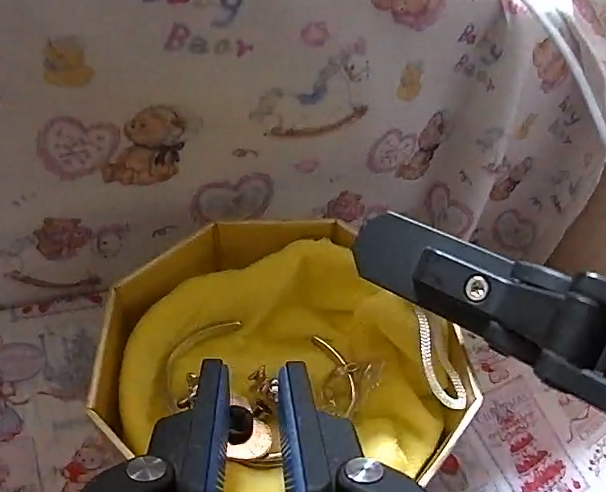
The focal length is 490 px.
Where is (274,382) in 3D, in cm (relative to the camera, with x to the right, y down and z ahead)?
(-0.9, 4.7, 16.5)

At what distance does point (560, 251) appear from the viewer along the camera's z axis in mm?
294

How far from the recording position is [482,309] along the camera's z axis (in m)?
0.100

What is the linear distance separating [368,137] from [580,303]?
0.458ft

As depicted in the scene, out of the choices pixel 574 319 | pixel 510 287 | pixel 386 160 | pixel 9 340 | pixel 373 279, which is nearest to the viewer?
pixel 574 319

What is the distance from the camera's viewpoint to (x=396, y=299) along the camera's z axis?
15.7 cm

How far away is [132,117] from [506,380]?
210 mm

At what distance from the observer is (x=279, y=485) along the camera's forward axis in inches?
5.03

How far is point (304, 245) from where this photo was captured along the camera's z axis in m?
0.186

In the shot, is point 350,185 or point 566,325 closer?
point 566,325

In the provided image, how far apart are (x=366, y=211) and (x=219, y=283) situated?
9.6cm

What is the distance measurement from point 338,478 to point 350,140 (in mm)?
143

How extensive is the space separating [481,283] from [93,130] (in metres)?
0.123

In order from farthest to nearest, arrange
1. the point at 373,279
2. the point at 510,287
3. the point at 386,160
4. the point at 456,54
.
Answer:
1. the point at 386,160
2. the point at 456,54
3. the point at 373,279
4. the point at 510,287

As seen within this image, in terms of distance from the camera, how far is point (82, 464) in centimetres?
14.6

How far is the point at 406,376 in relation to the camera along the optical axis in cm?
15.8

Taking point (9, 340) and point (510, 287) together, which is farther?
point (9, 340)

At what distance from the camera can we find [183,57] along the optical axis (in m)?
0.136

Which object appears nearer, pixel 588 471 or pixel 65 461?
pixel 65 461

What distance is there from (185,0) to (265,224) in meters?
0.091

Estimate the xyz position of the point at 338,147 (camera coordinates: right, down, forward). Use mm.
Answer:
(15, -40, 196)

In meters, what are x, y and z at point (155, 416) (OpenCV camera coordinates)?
(-0.045, 0.054, 0.142)

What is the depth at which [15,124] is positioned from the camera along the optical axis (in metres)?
0.129
